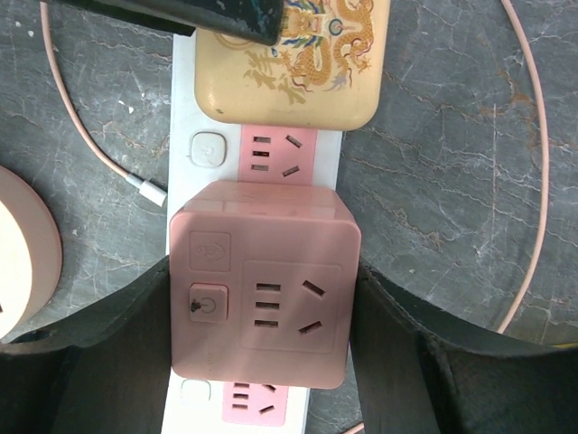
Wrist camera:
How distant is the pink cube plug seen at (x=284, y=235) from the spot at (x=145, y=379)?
0.054 m
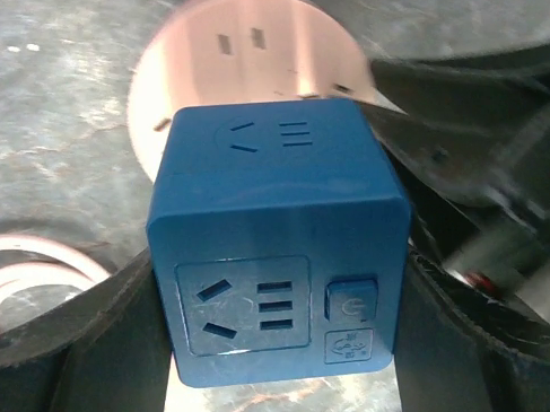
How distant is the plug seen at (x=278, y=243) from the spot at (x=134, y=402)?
0.044 m
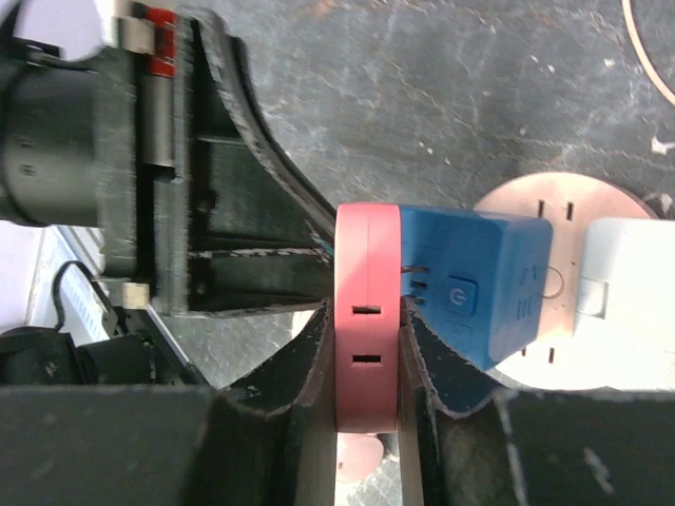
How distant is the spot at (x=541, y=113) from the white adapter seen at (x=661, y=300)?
0.117 m
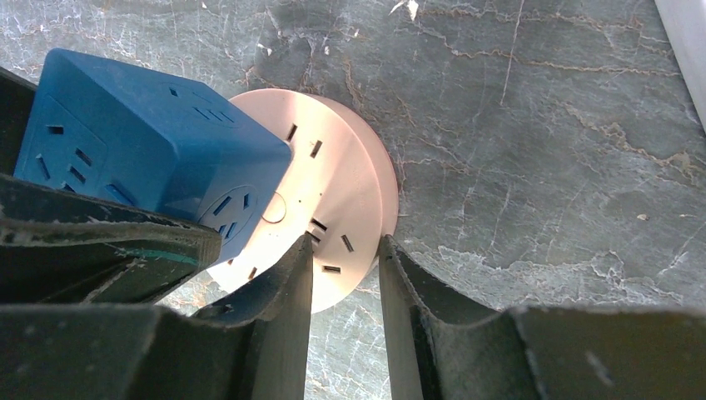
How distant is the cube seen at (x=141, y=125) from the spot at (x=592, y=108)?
0.153 m
